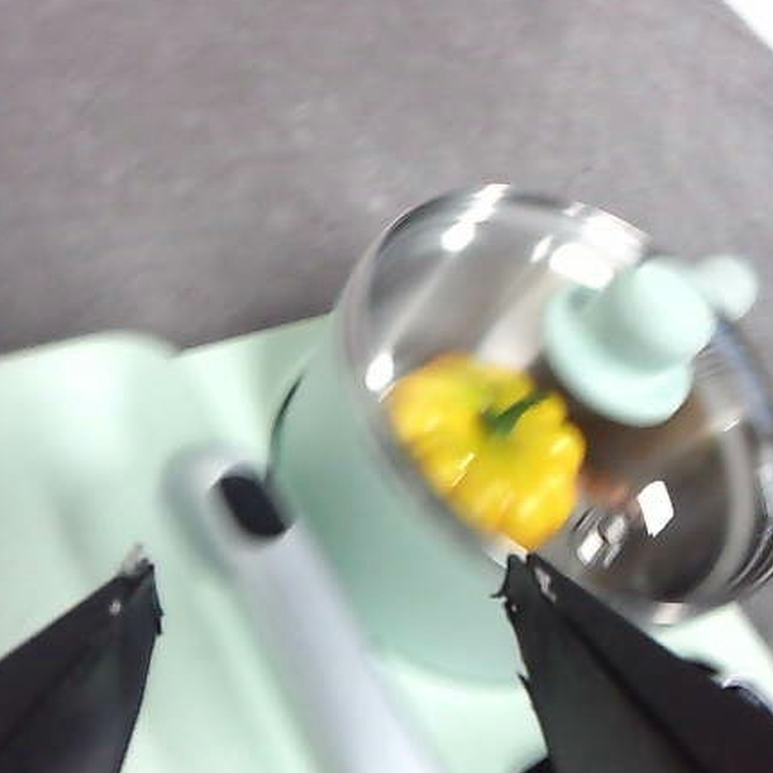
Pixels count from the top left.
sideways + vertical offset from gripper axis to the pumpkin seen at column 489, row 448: 0.051m right, then 0.046m down
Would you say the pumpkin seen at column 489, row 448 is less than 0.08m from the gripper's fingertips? no
